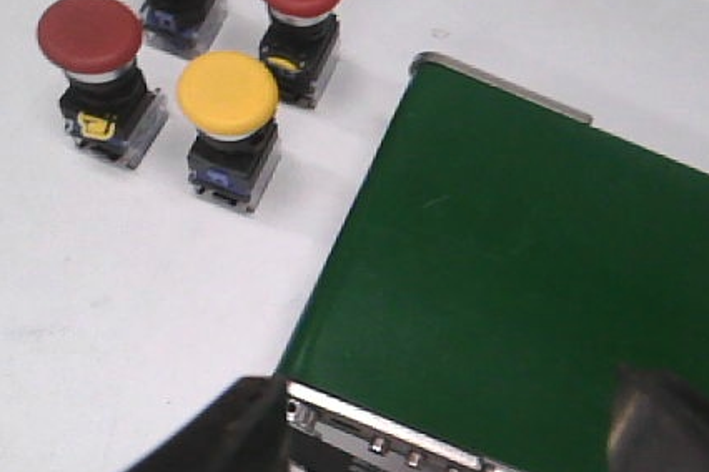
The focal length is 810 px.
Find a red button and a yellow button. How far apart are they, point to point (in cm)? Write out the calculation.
Red button: pixel (89, 32), depth ≈ 31.7 cm
Yellow button: pixel (225, 90), depth ≈ 31.9 cm
Offset across the image ≈ 5.6 cm
Depth offset = 31.9 − 31.7 = 0.2 cm
Total distance = √(offset across the image² + depth offset²) = √(5.6² + 0.2²) = 5.6 cm
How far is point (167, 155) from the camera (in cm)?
38.4
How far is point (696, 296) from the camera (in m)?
0.325
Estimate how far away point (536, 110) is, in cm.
34.6
